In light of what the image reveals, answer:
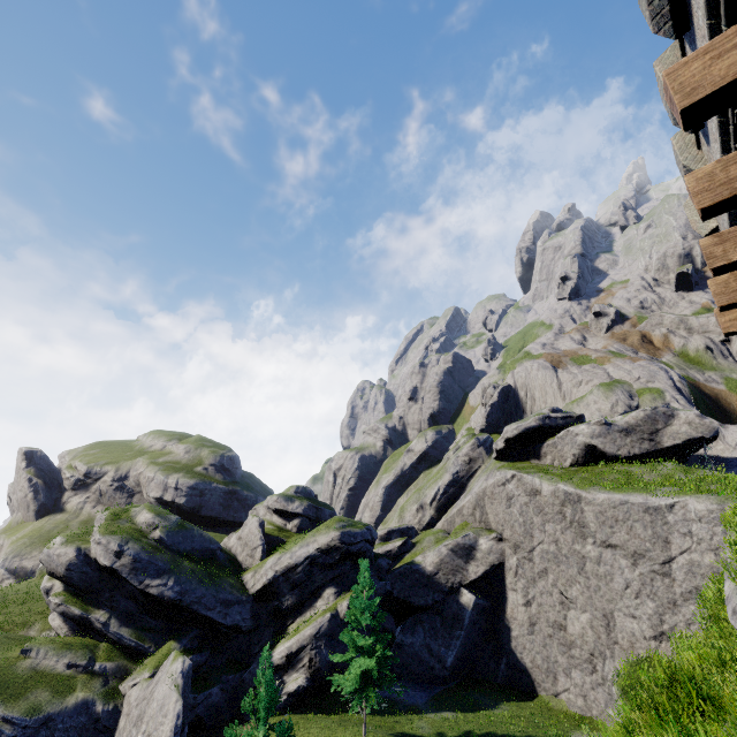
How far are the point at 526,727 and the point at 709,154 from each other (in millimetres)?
33902

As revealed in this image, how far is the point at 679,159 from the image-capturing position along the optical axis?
460 inches

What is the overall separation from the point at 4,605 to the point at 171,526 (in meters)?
16.9

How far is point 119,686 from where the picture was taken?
86.6 ft

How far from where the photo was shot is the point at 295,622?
30.9 metres

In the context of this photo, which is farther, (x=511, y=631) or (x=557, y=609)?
(x=511, y=631)

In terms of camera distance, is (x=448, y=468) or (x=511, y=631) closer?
(x=511, y=631)

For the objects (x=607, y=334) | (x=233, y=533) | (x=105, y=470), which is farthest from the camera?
(x=607, y=334)

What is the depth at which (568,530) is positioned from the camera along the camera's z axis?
97.8 ft

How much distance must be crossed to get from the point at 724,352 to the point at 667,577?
2094 inches

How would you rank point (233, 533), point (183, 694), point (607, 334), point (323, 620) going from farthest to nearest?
point (607, 334), point (233, 533), point (323, 620), point (183, 694)

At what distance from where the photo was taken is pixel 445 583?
35000 mm

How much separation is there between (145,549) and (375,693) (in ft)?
68.6

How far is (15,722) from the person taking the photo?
22.5 metres

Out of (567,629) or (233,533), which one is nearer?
(567,629)

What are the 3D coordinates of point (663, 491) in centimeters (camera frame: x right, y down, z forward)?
(2026, 841, 2528)

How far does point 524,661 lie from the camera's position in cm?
3175

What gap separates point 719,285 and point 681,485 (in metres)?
28.6

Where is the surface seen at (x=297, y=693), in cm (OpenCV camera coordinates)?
(-529, 2429, 2752)

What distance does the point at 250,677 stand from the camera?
29266 millimetres

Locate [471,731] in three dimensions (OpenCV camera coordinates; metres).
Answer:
(7.05, 24.85, 25.20)

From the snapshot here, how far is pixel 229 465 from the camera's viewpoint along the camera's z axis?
206 feet

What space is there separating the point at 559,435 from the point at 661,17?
34.7 meters
